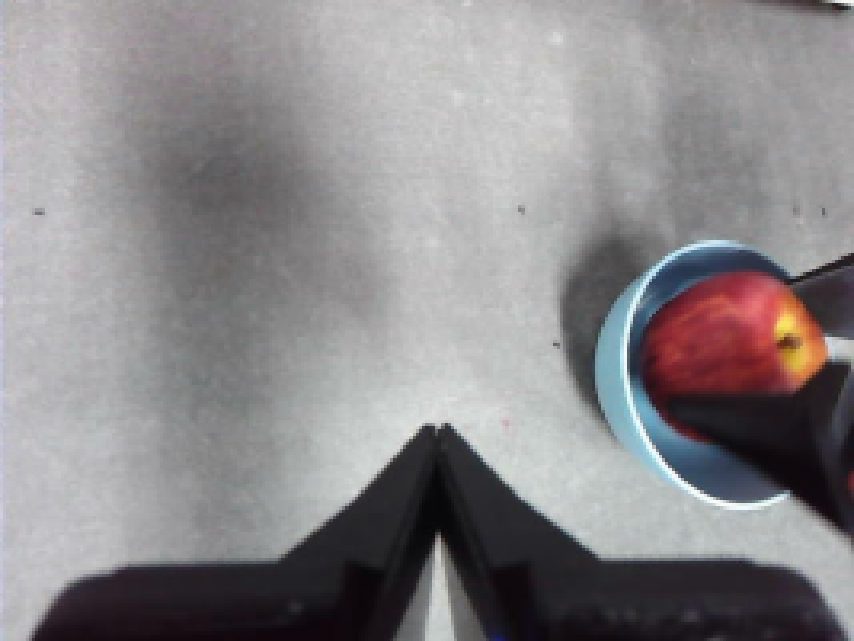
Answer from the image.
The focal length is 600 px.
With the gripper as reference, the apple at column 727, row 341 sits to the right.
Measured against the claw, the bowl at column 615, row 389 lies right.
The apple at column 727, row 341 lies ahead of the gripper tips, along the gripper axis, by 0.11 m.
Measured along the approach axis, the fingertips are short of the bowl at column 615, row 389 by 0.12 m.
